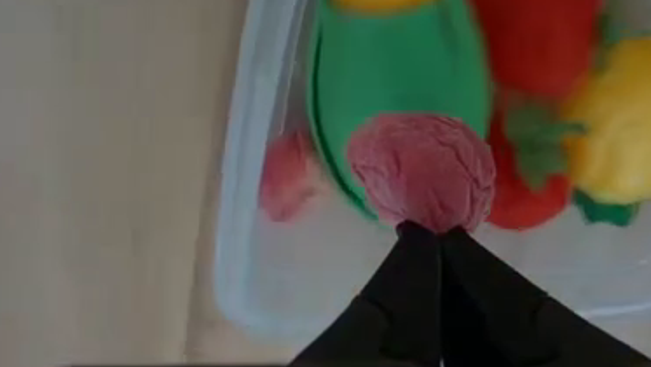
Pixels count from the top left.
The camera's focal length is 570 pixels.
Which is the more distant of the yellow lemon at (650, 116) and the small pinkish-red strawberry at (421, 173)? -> yellow lemon
